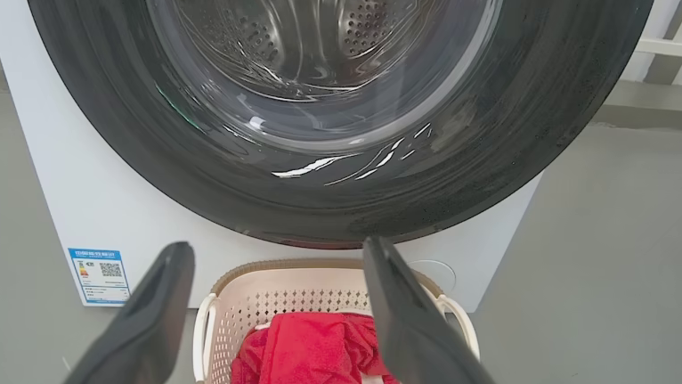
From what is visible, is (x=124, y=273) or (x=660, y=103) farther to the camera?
(x=660, y=103)

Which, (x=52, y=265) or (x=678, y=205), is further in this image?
(x=678, y=205)

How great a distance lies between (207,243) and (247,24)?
270 millimetres

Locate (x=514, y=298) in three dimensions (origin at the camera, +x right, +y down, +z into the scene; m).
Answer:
(0.304, 0.188, 0.786)

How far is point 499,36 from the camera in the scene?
43.6 centimetres

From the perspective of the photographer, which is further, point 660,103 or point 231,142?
point 660,103

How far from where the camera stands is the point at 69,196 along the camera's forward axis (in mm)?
477

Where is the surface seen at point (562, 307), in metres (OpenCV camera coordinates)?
(0.390, 0.206, 0.794)

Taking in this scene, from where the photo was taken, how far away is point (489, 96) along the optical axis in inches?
17.99

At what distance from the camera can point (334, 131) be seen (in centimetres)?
49.4

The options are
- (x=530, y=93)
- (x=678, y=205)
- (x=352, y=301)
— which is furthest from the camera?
(x=678, y=205)

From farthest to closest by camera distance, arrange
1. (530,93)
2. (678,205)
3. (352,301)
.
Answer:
1. (678,205)
2. (352,301)
3. (530,93)

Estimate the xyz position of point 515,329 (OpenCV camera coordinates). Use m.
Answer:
(0.286, 0.226, 0.729)

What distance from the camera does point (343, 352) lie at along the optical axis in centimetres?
52.5

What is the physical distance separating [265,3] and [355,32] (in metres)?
0.098

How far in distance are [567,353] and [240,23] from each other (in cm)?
68.8

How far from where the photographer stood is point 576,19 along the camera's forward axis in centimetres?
39.9

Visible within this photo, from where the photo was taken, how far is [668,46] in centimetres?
140.6

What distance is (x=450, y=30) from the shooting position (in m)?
0.450

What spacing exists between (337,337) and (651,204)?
1.006m

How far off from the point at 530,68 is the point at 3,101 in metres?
1.153

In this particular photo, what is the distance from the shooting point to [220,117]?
453 millimetres

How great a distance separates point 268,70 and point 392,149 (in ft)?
0.524
